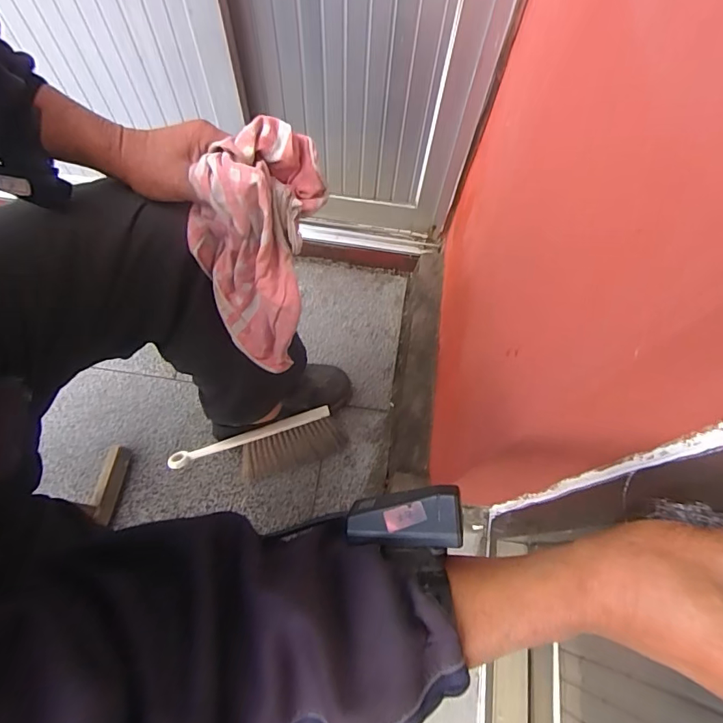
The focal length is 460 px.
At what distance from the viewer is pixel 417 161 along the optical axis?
2.642 ft

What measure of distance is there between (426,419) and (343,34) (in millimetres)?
590

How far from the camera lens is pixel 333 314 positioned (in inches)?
37.00

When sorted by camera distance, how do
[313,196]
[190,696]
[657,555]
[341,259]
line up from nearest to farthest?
1. [190,696]
2. [657,555]
3. [313,196]
4. [341,259]

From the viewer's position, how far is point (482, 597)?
0.251 metres

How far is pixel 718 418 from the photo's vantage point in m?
0.260

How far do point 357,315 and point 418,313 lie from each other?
141 mm

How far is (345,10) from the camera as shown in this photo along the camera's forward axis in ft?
2.037

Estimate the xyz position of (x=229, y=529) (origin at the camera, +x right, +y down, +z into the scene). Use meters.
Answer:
(-0.078, 0.098, 0.269)

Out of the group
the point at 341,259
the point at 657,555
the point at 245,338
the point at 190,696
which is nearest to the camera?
the point at 190,696

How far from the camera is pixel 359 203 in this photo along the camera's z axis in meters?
0.882

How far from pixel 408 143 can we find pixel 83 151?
534 millimetres

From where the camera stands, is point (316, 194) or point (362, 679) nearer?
point (362, 679)

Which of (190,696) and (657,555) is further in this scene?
(657,555)

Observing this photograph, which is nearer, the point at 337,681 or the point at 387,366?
the point at 337,681

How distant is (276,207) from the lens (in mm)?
415

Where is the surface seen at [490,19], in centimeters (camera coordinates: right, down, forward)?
(16.2, -42.9, 57.8)

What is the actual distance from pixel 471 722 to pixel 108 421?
2.431 ft

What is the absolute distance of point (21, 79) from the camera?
1.169 ft

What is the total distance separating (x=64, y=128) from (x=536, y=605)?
1.626 feet

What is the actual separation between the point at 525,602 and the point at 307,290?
785 millimetres

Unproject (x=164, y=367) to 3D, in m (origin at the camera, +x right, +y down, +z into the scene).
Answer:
(-0.374, 0.011, 0.874)

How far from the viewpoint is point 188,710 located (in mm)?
210
